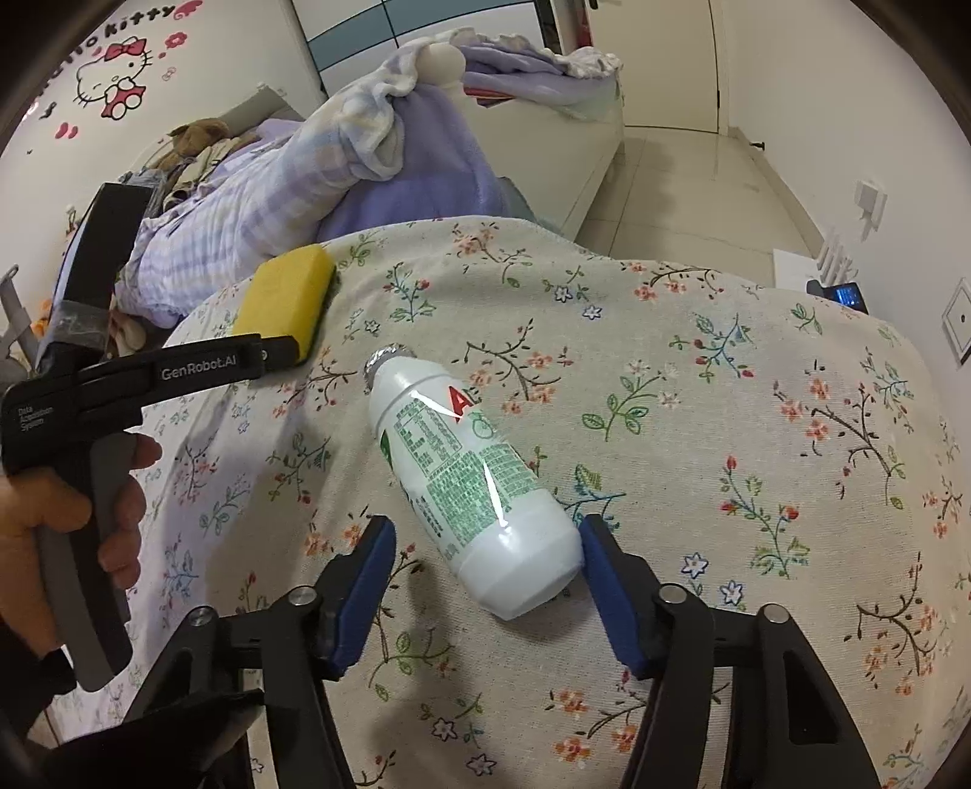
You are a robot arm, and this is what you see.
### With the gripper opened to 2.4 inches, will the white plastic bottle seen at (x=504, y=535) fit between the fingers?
Yes.

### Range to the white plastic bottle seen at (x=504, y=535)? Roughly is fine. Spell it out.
Four inches.

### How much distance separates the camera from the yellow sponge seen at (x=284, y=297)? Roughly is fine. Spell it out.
Eight inches.

